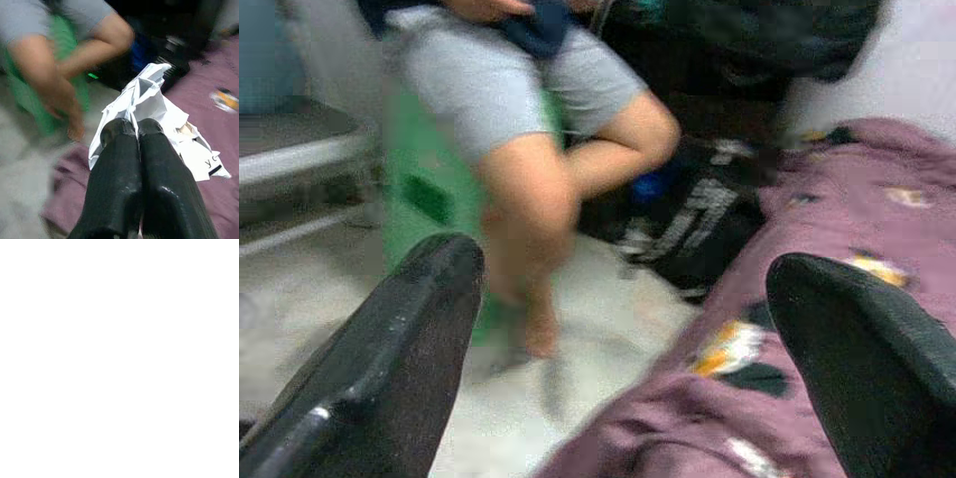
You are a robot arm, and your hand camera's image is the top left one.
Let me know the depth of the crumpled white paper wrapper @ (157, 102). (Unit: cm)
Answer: 12.0 cm or so.
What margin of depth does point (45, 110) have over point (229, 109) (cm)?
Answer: My estimate is 34.0 cm.
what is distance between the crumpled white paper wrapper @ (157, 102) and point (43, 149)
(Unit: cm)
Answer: I'd say 98.9 cm.
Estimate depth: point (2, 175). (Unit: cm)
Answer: 89.3 cm or so.
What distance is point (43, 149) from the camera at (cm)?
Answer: Looks like 100.7 cm.
